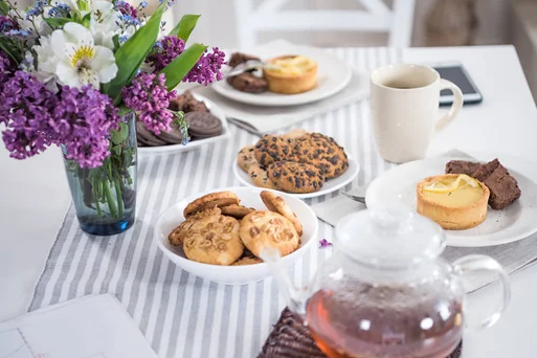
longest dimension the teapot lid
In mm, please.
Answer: Looks like 94 millimetres.
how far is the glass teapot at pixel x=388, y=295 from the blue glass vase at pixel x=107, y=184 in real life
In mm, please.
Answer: Roughly 378 millimetres in a straight line.
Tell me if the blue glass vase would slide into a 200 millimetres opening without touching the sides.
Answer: yes
